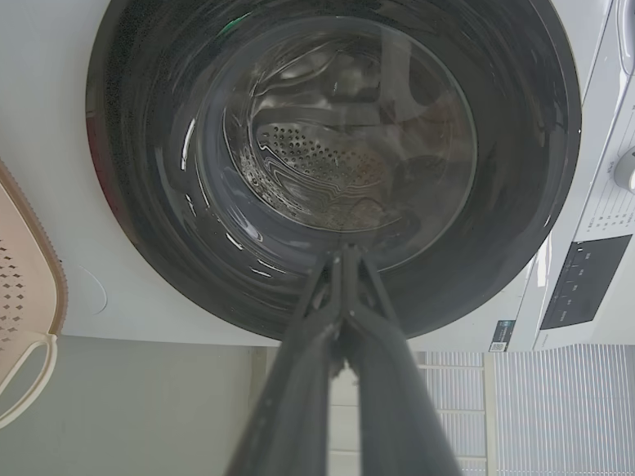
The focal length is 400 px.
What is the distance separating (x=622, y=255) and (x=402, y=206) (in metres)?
0.31

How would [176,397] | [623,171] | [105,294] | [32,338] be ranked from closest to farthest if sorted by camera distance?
[623,171] < [32,338] < [105,294] < [176,397]

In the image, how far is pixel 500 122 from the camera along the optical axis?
0.38 meters

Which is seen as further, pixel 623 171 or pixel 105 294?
pixel 105 294

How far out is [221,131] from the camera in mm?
487

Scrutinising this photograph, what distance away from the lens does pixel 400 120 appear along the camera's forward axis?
45.1cm

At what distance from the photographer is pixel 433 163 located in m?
0.46

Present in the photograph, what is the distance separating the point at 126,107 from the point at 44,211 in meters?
0.22

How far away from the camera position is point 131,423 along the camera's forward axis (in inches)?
36.30

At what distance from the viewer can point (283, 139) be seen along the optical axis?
0.50 meters

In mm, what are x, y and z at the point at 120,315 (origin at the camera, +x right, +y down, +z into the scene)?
(-296, 118, 629)

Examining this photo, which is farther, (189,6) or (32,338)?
(32,338)

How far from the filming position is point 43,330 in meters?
0.50

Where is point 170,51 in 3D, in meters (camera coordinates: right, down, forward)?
(-0.136, -0.173, 0.379)

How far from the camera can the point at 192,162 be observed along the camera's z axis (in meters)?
0.47

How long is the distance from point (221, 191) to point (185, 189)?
51 mm

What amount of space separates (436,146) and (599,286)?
0.32m

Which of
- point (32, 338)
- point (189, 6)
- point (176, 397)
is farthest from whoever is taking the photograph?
point (176, 397)

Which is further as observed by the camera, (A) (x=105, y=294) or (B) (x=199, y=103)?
(A) (x=105, y=294)

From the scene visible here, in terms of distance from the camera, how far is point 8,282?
0.51 m

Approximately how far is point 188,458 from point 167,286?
85.6 cm

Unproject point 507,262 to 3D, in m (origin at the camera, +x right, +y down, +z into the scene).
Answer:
(0.218, 0.029, 0.445)

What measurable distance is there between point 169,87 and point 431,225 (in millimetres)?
325
